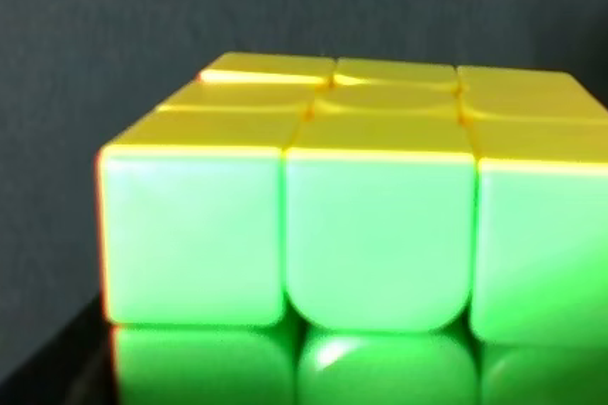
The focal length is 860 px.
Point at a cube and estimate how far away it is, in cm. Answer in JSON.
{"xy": [190, 180], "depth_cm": 8.5}
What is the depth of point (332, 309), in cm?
8.6
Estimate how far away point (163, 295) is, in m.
0.09
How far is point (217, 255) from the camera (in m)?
0.09
